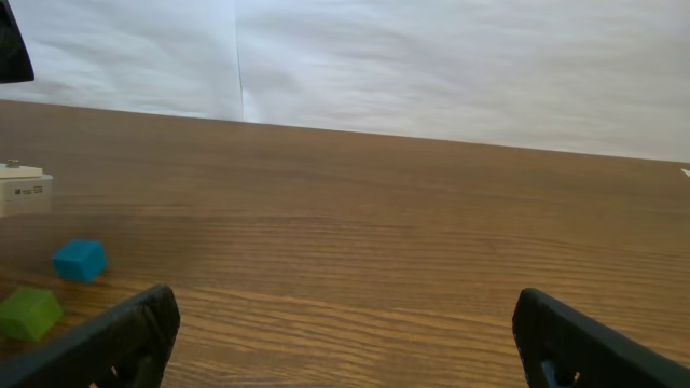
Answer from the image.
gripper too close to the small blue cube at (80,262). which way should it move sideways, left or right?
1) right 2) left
1
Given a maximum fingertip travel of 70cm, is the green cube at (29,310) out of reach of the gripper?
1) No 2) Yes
1
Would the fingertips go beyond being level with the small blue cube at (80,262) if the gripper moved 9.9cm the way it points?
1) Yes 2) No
2
